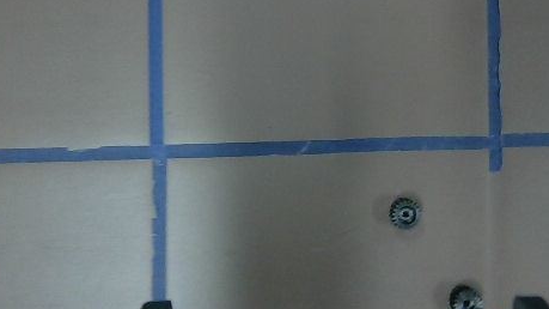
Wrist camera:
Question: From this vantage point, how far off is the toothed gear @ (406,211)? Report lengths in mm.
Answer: 396 mm

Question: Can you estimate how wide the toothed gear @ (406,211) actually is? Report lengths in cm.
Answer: 2.2 cm

